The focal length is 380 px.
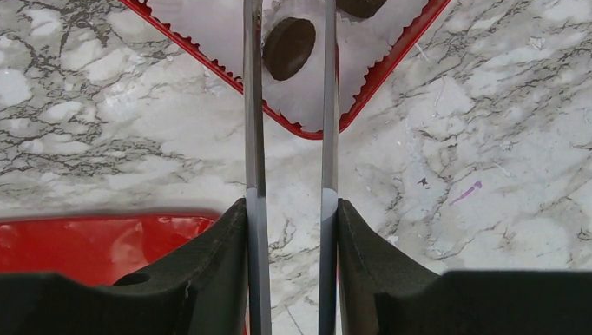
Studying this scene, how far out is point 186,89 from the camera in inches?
9.15

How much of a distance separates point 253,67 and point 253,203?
52 millimetres

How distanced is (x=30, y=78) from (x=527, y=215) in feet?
1.116

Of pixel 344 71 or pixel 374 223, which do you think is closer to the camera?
pixel 344 71

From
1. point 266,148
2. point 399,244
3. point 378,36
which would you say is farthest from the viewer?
point 399,244

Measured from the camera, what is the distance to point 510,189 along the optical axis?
260 mm

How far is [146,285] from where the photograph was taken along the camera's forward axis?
0.068 meters

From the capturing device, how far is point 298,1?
203 mm

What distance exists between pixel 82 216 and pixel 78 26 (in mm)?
120

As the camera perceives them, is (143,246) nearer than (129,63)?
No

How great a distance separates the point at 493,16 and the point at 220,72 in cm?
17.2

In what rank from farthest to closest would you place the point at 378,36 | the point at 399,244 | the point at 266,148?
the point at 399,244 > the point at 266,148 > the point at 378,36

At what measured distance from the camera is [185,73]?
230 millimetres

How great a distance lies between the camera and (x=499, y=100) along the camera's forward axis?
0.241 m

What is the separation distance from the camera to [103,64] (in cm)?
22.7

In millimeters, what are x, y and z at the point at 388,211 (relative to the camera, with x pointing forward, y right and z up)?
(261, 65, -30)

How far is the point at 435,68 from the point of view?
234 mm

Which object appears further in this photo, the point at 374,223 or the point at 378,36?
the point at 374,223

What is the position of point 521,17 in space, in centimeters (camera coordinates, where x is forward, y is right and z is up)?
(22.6, 14.2, 9.4)

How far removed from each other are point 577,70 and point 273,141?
206 millimetres

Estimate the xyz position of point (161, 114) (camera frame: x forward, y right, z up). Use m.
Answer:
(0.236, -0.083, 0.033)

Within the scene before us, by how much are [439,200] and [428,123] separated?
57 millimetres

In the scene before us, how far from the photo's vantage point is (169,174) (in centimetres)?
24.8
